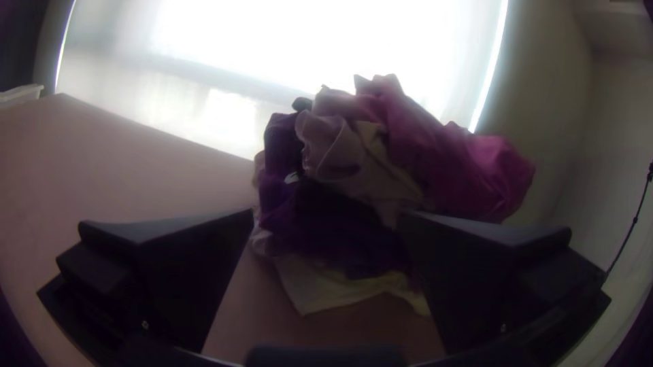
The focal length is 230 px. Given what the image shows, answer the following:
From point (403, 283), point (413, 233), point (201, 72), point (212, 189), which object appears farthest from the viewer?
point (201, 72)

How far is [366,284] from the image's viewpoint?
256mm

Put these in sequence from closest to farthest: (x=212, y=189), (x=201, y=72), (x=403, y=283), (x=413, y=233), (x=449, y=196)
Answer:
1. (x=413, y=233)
2. (x=449, y=196)
3. (x=403, y=283)
4. (x=212, y=189)
5. (x=201, y=72)

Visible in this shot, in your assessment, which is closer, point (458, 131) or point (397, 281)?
point (397, 281)

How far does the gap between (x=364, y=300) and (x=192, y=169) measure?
381 mm

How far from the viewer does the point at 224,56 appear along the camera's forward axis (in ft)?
1.94

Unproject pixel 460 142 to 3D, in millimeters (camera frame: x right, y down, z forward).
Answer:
(169, -17, 262)

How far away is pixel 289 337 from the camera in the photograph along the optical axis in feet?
0.57

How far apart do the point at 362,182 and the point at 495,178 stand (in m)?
0.16

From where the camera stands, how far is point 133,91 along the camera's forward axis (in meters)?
0.58

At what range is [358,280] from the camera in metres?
0.26

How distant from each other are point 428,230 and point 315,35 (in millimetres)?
637

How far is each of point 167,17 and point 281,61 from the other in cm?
44.7

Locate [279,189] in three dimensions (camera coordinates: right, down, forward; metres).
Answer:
(-0.054, 0.038, 0.263)

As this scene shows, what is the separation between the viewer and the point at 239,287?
8.39 inches

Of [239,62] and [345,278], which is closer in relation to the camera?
[345,278]

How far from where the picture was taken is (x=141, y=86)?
1.914 ft

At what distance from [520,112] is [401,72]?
57.8cm

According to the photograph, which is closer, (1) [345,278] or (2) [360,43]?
(1) [345,278]

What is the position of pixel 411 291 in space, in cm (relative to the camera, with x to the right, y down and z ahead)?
(11.0, 17.5, 25.2)

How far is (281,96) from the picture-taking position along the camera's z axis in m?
0.64

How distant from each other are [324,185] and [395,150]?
3.15 inches

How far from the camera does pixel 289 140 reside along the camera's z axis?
1.120ft
